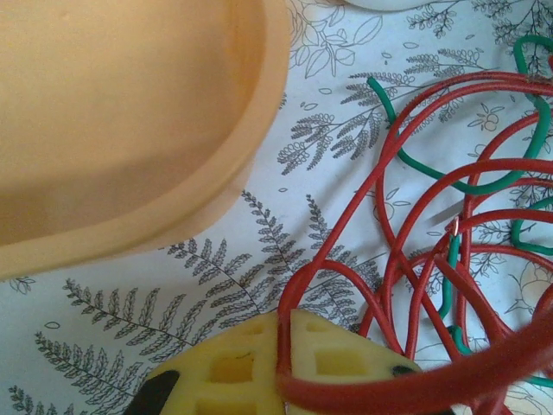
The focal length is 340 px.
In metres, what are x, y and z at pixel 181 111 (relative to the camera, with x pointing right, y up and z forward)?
(-0.040, 0.039, 0.137)

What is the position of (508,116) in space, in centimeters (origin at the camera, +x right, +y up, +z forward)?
(10.1, 4.0, 14.6)

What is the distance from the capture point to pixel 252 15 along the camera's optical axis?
0.279 ft

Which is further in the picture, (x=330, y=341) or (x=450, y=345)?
(x=450, y=345)

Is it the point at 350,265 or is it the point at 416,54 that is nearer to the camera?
the point at 350,265

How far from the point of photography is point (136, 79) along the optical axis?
5.52 inches

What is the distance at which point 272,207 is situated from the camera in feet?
0.435

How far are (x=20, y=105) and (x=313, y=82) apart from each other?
0.122m

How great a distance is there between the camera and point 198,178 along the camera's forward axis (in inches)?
2.57

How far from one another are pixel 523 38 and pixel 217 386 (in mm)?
194

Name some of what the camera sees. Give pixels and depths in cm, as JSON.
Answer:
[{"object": "oval orange plastic tray", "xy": [130, 113], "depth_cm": 13.6}]

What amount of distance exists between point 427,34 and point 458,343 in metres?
0.135

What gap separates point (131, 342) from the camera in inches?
4.66

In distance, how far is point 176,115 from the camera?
0.448 ft

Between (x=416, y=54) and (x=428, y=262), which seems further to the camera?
(x=416, y=54)

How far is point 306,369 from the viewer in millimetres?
64

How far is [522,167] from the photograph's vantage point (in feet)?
0.373

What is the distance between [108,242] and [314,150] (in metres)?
0.095
